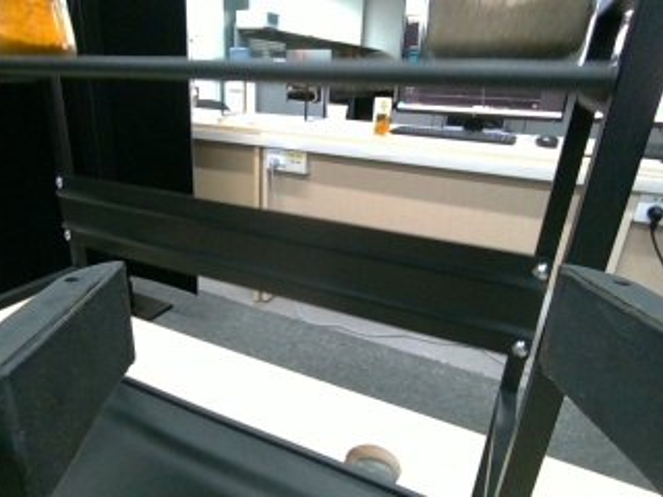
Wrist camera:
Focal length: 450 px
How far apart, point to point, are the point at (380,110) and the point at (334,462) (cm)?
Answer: approximately 150.3 cm
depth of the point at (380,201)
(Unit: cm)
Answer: approximately 152.0 cm
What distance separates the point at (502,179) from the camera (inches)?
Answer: approximately 52.8 in
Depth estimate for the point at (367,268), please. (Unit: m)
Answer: approximately 0.260 m
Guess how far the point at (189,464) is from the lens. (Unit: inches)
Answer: approximately 13.1 in
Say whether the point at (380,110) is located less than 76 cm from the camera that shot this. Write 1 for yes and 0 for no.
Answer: 0
